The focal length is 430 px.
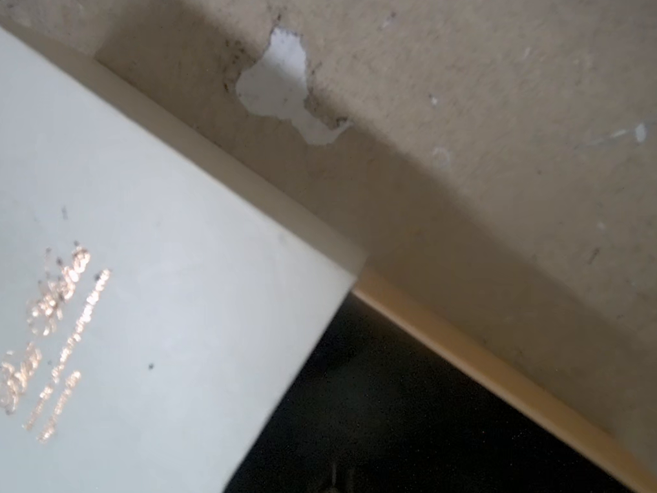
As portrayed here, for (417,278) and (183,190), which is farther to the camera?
(417,278)

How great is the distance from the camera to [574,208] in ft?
0.34

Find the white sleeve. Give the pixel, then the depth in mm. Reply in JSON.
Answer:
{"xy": [82, 307], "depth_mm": 87}

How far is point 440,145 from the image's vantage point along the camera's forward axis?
0.355 feet

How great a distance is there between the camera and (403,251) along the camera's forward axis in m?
0.11

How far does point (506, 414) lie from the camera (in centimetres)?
9.0

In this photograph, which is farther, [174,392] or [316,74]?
[316,74]

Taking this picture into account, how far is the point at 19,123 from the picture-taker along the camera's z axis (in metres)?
0.09

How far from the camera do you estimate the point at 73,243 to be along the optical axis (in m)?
0.09

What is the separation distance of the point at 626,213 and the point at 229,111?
3.96 inches

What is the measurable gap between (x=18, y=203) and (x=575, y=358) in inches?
5.11

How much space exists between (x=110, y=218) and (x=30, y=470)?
0.182 ft

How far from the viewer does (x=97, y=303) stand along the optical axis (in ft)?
0.28

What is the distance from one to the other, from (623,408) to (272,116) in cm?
11.1

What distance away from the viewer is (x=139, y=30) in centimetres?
11.7

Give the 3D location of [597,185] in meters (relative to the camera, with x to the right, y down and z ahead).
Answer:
(0.064, -0.013, 0.104)

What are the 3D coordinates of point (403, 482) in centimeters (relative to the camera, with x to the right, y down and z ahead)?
(1.6, 4.9, 9.5)
